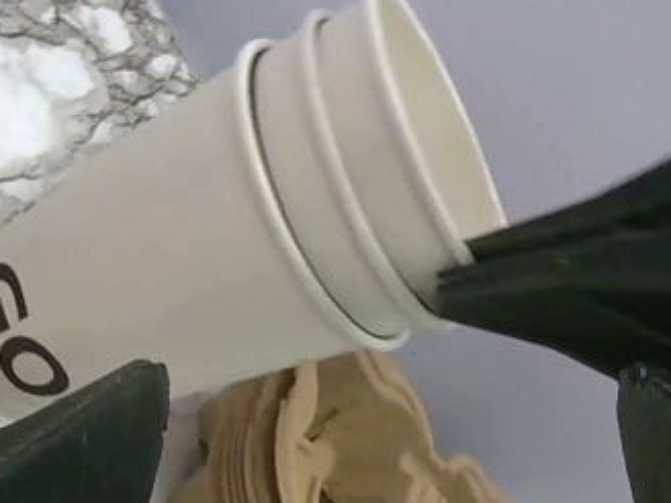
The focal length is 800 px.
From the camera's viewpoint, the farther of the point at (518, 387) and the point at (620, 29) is the point at (518, 387).
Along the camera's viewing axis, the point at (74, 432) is 11.5 centimetres out.
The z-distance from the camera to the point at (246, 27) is 45.5 centimetres.
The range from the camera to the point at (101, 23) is 37.1 centimetres.
